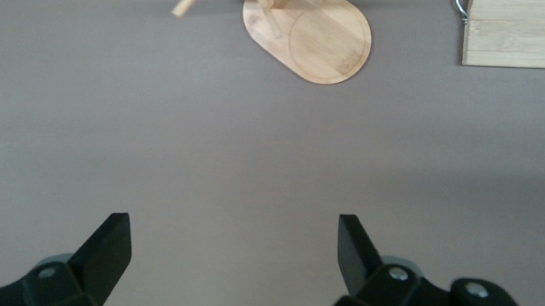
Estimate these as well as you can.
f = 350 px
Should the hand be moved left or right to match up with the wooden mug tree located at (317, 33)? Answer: Right.
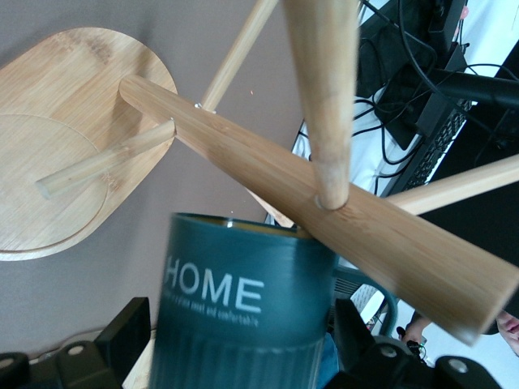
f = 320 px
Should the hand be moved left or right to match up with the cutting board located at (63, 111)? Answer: Left.
